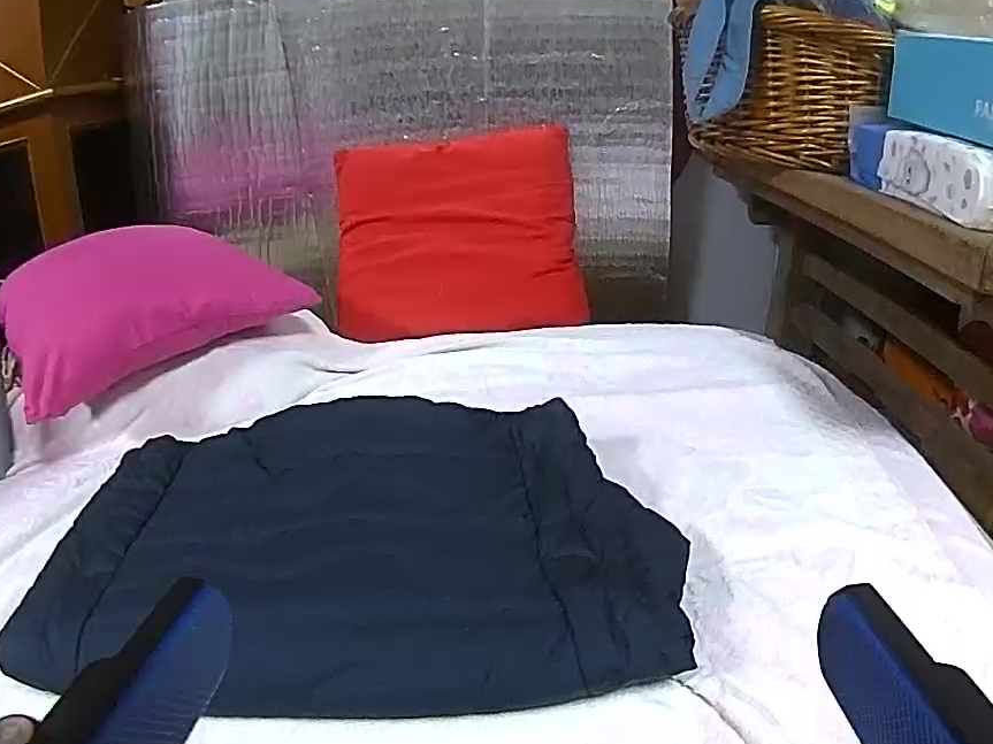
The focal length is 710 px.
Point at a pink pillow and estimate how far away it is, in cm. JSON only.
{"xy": [124, 299], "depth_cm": 74.5}
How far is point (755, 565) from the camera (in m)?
0.539
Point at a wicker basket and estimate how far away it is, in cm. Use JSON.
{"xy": [815, 66], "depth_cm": 77.2}
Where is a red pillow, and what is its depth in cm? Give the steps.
Pixel: (457, 237)
Edge pixels: (339, 249), (573, 223)
Apparent span = √((573 - 339)² + (249 - 223)²) = 235 px
Actual span ≈ 38.6 cm
Depth = focal length · actual span / apparent span = 710 · 38.6 / 235 = 116.6 cm
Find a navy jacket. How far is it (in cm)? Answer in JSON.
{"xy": [405, 559], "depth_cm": 48.3}
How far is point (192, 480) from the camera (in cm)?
58.6
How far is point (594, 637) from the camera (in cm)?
41.3
